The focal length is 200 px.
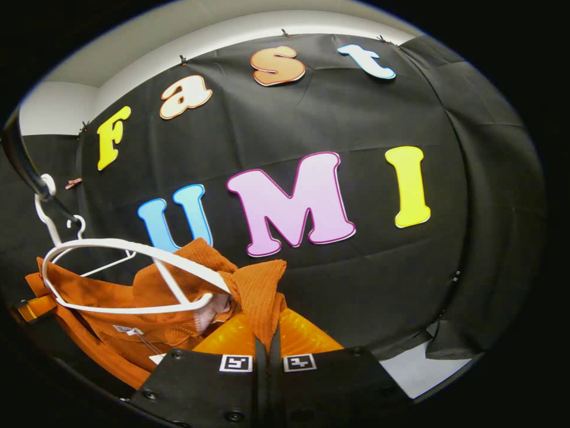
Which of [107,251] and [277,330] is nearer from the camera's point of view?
[277,330]

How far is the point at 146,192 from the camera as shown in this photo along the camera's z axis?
0.588 m

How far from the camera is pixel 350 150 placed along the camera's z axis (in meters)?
0.532

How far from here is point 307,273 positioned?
57.3 cm

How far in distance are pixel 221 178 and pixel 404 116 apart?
0.708 m

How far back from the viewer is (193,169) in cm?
57.2

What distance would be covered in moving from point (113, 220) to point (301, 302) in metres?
0.912

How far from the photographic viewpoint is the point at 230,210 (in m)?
0.573

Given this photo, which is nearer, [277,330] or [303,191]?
[277,330]

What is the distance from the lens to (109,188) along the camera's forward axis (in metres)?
0.589

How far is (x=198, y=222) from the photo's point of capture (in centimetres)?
58.3

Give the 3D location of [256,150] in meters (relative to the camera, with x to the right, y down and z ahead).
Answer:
(-0.085, -0.222, 0.552)

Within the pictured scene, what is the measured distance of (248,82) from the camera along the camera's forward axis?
0.540 m

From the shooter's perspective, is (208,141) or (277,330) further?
(208,141)

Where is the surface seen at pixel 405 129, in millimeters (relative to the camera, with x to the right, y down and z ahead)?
(438, -338, 514)

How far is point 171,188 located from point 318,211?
0.506 meters

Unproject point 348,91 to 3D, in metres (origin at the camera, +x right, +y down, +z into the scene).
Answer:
(0.243, -0.500, 0.521)

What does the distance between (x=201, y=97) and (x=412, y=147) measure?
2.618ft

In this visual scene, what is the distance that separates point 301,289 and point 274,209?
31.1cm

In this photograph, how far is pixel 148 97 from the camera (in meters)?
0.539

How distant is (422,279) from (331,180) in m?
0.583
